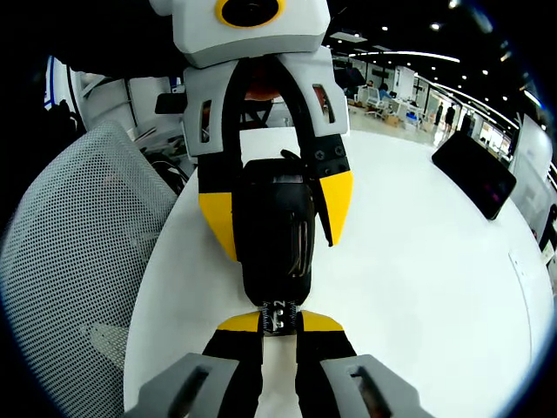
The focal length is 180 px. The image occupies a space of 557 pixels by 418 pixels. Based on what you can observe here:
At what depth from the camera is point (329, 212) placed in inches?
4.44

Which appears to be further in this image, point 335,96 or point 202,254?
point 202,254

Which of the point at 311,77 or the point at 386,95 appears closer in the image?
the point at 311,77

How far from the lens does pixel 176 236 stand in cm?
18.4

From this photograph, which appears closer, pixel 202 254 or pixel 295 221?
pixel 295 221

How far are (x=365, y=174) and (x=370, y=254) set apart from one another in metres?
0.148

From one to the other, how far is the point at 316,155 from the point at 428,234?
18.7 cm

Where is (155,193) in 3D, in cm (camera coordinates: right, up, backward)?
(-17.9, 3.9, -21.8)

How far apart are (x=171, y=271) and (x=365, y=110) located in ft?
14.956

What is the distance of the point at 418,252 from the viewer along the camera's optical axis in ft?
0.519

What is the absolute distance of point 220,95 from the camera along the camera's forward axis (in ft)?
0.277

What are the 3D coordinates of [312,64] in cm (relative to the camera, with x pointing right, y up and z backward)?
(1.8, 9.0, -7.6)

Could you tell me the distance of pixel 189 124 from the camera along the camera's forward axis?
91 millimetres

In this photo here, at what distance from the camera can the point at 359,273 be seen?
0.490 feet

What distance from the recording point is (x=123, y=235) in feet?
0.513

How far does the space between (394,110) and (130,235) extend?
4.529 meters

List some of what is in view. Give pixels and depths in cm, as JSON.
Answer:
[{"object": "black tape measure", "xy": [274, 228], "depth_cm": 10.0}]

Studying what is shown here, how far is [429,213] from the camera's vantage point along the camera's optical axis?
19.8 centimetres
